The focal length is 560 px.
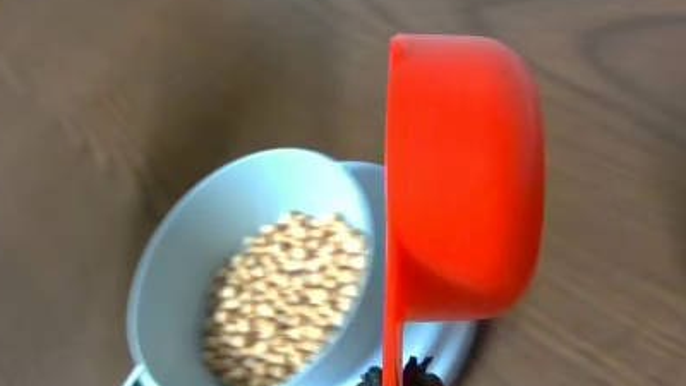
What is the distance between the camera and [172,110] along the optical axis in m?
0.481

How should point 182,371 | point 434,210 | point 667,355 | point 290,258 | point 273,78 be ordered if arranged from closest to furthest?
point 434,210, point 667,355, point 182,371, point 290,258, point 273,78

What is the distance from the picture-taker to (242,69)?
0.467m

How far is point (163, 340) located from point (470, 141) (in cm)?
20.3

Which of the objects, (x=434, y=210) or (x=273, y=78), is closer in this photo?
(x=434, y=210)

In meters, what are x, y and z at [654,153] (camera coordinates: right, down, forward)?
(0.156, -0.020, 0.268)

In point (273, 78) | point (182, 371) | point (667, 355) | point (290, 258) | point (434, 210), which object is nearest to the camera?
point (434, 210)

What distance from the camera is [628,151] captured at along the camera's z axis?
27.5 cm

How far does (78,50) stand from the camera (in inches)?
24.58

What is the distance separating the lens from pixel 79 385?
1.202 ft

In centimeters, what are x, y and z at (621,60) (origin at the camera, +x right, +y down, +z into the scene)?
(15.7, -7.4, 30.5)

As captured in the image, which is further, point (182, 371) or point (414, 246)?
point (182, 371)

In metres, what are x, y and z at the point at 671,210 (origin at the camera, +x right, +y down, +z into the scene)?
(0.154, 0.008, 0.250)

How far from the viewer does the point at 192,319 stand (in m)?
0.273

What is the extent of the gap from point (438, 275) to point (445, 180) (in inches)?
0.66

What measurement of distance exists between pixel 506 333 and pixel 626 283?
2.32 inches

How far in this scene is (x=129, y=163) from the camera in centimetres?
47.0

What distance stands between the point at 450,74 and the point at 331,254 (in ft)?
0.547

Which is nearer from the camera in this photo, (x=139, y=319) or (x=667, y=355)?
(x=667, y=355)

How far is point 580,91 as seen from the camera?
1.007ft

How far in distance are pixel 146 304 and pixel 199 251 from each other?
37mm

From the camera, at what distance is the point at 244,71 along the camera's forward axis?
46.4cm

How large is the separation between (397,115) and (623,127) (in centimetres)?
23.0
